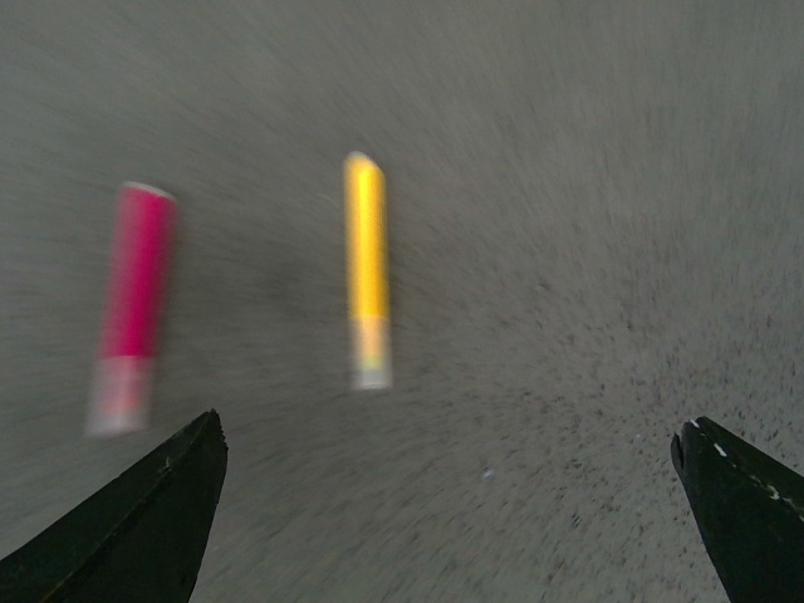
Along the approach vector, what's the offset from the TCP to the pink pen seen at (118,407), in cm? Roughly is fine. 12 cm.
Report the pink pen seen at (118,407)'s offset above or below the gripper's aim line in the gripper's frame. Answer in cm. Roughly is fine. Down by 9 cm.
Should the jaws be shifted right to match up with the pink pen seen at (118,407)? No.
